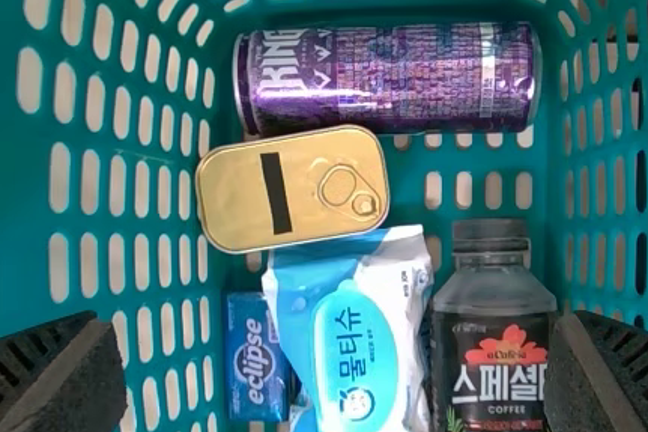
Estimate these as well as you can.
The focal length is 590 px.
Please work out how wide the gold tin is. Measure in cm. Number only. -> 5.6
How long is the purple can, as best you can tell? Measure in cm. Number only. -> 15.3
Measure longest side of the gold tin. Measure in cm. Number only. -> 10.1
What does the purple can measure across? Measure in cm. Number only. -> 5.1
